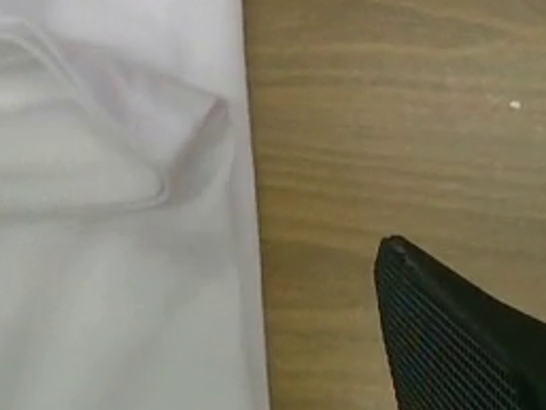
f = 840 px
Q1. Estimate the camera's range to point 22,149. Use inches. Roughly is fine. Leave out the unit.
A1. 10

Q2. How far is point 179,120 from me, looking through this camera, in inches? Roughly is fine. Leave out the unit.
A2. 10

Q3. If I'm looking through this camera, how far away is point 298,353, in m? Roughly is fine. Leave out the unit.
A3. 0.25

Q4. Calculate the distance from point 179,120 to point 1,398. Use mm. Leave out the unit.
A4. 100

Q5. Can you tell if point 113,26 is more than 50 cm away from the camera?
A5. no

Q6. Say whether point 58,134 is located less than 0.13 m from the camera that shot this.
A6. no

